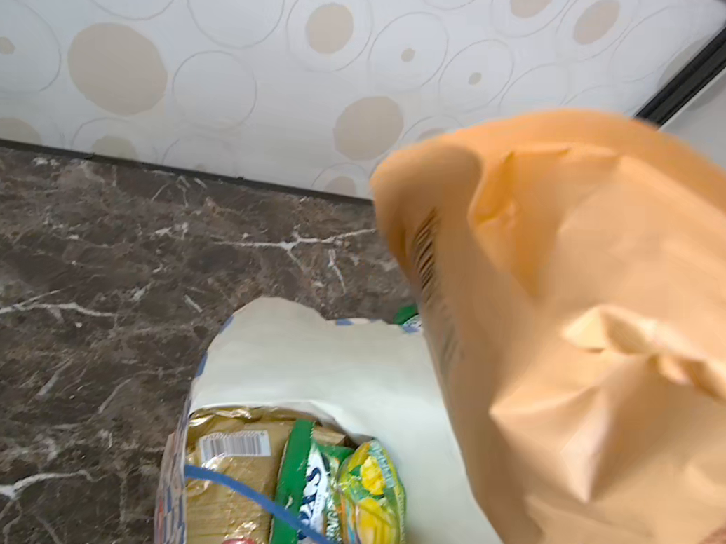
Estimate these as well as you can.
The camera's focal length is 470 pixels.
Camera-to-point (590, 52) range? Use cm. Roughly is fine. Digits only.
71
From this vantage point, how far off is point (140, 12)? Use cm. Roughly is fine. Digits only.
51
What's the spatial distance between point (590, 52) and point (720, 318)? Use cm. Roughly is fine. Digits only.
71
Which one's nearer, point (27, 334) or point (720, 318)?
point (720, 318)
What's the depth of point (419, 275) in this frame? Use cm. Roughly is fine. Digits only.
14
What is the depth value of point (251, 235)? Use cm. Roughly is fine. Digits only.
62
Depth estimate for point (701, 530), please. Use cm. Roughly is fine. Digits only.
11
